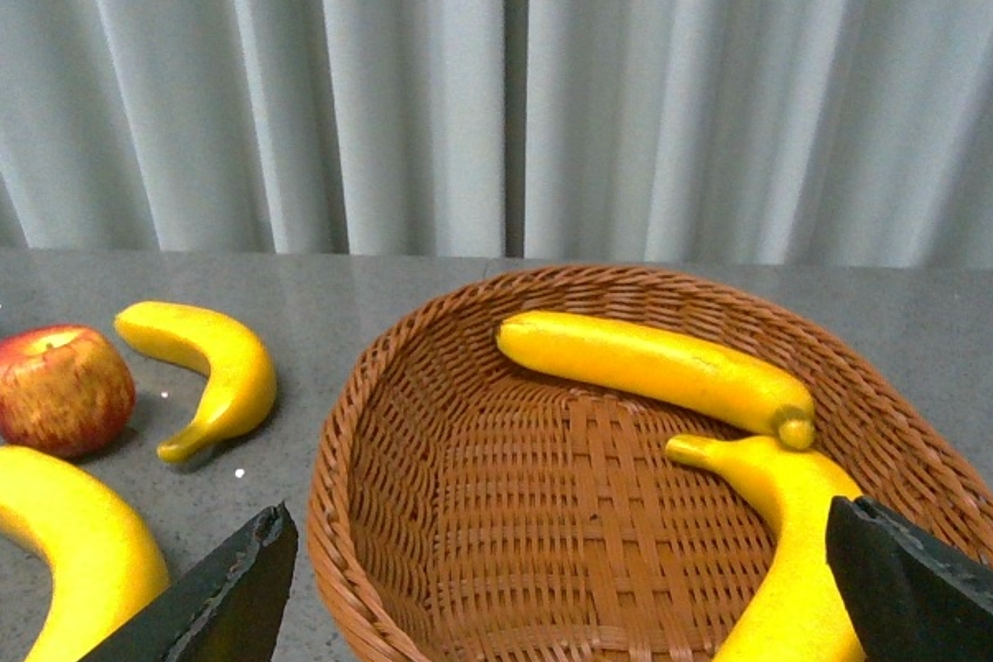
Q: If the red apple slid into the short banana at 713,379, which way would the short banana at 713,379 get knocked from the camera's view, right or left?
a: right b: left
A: a
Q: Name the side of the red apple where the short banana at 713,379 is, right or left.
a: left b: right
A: b
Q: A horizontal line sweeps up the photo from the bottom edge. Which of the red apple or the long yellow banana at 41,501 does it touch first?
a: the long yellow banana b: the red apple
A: a
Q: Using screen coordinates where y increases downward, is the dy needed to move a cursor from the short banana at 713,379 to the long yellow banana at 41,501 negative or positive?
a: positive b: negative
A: a
